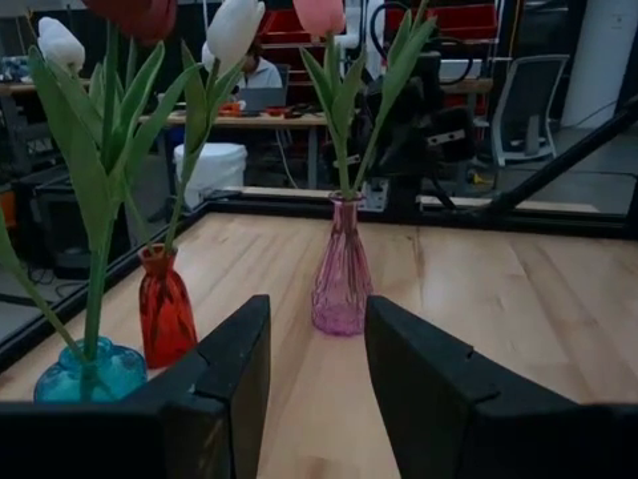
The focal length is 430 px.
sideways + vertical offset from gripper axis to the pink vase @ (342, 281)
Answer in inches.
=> Right by 1.9 inches, down by 5.2 inches
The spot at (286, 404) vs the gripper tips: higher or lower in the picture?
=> Lower
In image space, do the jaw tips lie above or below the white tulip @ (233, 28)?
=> Below
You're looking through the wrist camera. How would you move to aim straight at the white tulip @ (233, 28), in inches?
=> Left by 1.8 inches, up by 3.7 inches
